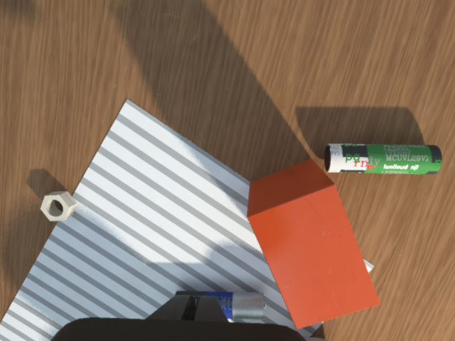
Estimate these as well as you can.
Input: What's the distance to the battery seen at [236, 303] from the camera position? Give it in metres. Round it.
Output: About 0.22 metres from the camera.
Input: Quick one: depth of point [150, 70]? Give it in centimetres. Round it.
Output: 21 centimetres from the camera.
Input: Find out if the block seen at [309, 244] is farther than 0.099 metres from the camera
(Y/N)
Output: Y
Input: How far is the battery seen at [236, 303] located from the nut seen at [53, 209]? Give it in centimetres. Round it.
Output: Looks like 15 centimetres.
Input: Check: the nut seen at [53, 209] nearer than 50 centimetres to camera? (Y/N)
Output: Y
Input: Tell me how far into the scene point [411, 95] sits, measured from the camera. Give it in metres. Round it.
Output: It's roughly 0.20 metres from the lens.
